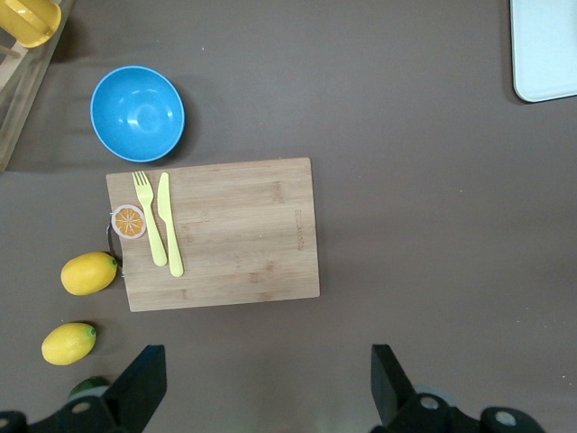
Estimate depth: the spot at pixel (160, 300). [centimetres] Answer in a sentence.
Along the camera's viewing axis, the spot at pixel (160, 300) is 60.1 centimetres out.
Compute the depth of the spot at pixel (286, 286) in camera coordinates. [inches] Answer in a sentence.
The range from the camera to the spot at pixel (286, 286) is 23.6 inches.
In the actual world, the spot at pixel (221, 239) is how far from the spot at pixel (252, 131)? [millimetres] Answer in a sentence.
The distance separating the spot at pixel (221, 239) and the spot at pixel (252, 131) is roughly 185 millimetres.
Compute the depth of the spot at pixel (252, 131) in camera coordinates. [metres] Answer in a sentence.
In camera coordinates, the spot at pixel (252, 131) has a depth of 0.563 metres.
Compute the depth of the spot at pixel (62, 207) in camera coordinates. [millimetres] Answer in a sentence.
Seen from the camera, the spot at pixel (62, 207) lies at a depth of 576 millimetres.
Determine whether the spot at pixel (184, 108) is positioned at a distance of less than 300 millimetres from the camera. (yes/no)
no
